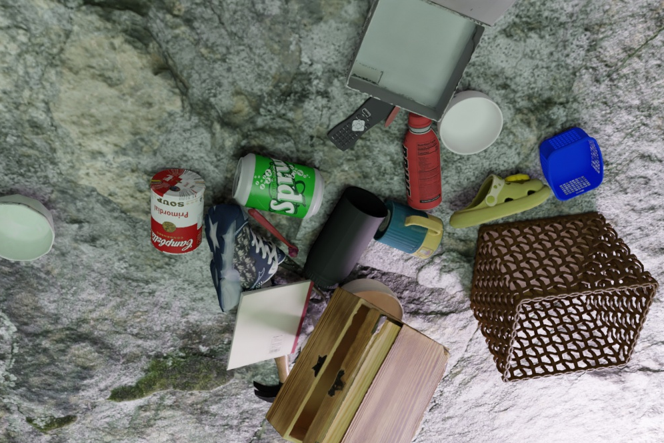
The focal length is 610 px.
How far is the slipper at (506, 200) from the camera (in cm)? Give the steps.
Opposite edges: (449, 221), (551, 190)
Physical size across the line of sight ≈ 19.3 cm
Apparent size = sqrt((551 - 449)^2 + (221 - 190)^2) = 107 px
Distance = focal length * physical size / apparent size = 610 * 19.3 / 107 = 110.0 cm
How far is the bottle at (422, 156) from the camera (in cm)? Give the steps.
Opposite edges: (420, 115), (423, 210)
Physical size across the line of sight ≈ 16.2 cm
Apparent size = sqrt((423 - 420)^2 + (210 - 115)^2) = 95 px
Distance = focal length * physical size / apparent size = 610 * 16.2 / 95 = 104.0 cm
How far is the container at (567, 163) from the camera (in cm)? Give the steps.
Opposite edges: (560, 133), (585, 192)
Physical size across the line of sight ≈ 11.5 cm
Apparent size = sqrt((585 - 560)^2 + (192 - 133)^2) = 64 px
Distance = focal length * physical size / apparent size = 610 * 11.5 / 64 = 109.6 cm
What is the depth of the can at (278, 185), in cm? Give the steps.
Opposite edges: (234, 176), (322, 197)
Physical size across the line of sight ≈ 15.1 cm
Apparent size = sqrt((322 - 234)^2 + (197 - 176)^2) = 90 px
Distance = focal length * physical size / apparent size = 610 * 15.1 / 90 = 102.3 cm
